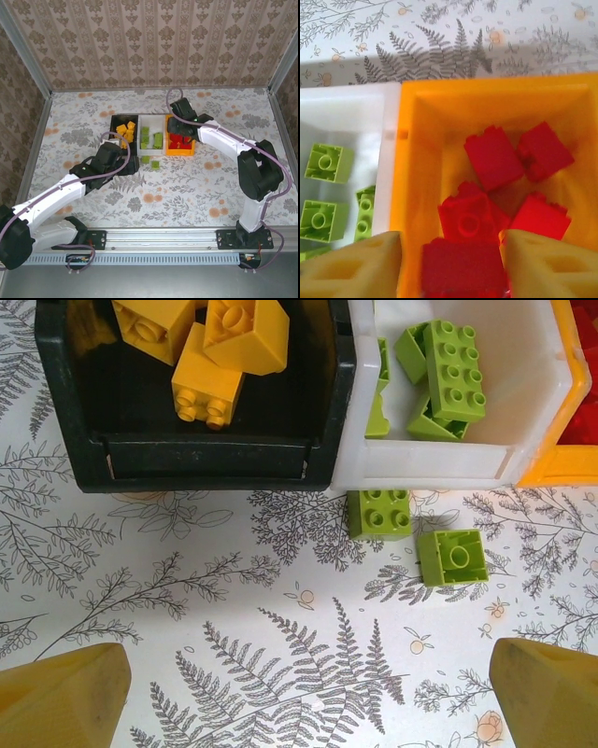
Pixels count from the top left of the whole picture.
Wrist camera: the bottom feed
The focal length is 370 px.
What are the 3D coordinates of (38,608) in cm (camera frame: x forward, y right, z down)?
(17.3, -12.6, 4.0)

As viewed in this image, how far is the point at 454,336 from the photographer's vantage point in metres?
0.232

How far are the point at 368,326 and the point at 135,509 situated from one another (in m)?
0.148

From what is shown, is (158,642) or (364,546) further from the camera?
(364,546)

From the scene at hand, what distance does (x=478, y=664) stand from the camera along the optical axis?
0.733 ft

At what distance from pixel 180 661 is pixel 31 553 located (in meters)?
0.090

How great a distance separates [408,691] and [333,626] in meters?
0.058

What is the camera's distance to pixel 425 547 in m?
0.219

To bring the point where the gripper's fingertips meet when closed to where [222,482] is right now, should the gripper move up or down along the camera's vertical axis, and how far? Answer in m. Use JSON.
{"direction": "up", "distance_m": 0.055}

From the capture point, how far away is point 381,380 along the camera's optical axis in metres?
0.217

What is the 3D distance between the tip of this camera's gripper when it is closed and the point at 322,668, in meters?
0.115

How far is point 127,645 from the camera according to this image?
0.179 metres

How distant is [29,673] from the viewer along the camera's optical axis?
7.4cm

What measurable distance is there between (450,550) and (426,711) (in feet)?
0.311

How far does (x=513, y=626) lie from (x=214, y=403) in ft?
0.754

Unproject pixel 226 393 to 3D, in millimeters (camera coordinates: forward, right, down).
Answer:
(186, -39, -67)

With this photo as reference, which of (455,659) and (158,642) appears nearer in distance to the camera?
(158,642)

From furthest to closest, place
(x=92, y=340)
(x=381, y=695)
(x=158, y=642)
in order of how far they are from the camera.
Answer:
(x=381, y=695), (x=158, y=642), (x=92, y=340)

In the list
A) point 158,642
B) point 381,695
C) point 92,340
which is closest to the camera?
point 92,340

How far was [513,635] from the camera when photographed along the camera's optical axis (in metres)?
0.235

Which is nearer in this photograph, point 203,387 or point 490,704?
point 203,387

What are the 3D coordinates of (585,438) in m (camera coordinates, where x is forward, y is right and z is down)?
(0.249, 0.196, -0.060)

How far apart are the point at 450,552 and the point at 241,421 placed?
0.479 ft

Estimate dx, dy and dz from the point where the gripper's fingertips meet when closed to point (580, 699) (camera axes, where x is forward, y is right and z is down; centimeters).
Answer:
(-2.9, 4.8, -0.3)

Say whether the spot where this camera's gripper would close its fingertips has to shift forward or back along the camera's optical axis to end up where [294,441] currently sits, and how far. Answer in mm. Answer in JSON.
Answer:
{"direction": "forward", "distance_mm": 82}

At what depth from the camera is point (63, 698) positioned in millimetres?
71

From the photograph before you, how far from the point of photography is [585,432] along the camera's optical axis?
249 millimetres
